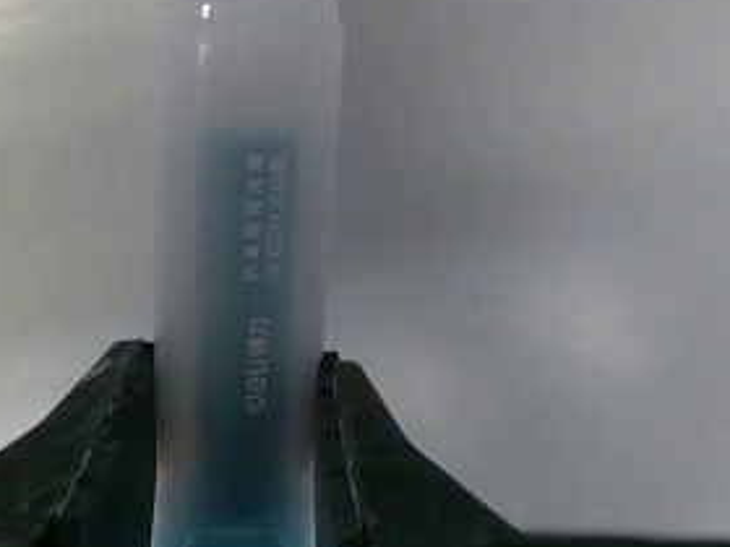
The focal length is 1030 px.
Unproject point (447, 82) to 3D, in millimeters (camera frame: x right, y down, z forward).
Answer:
(14, -33, 178)

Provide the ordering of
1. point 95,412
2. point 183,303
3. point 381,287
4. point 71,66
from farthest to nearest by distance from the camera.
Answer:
point 381,287 → point 71,66 → point 183,303 → point 95,412

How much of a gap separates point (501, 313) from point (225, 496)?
0.07 metres

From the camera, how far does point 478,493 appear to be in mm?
204

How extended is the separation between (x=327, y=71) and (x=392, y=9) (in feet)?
0.14

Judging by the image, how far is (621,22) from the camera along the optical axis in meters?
0.18

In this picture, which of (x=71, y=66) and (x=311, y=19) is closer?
(x=311, y=19)

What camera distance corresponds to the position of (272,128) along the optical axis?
0.13 meters

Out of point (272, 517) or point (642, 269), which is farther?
point (642, 269)

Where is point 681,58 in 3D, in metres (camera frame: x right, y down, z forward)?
(0.056, -0.039, 0.188)

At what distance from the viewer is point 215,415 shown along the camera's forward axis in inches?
5.58

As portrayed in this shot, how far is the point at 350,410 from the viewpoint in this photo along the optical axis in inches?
4.60

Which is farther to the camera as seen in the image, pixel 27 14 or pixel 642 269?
pixel 642 269

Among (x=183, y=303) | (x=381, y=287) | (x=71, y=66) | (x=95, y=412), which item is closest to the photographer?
(x=95, y=412)

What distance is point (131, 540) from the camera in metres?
0.11

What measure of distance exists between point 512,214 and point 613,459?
5.7 cm

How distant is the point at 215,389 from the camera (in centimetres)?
14.1

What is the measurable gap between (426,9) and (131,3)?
49mm

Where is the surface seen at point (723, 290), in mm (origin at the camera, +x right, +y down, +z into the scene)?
(69, 3, 205)

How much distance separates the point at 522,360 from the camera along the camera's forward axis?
0.20 meters

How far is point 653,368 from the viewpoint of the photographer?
0.675 ft

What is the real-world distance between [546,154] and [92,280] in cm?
8.3

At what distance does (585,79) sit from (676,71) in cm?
1.8
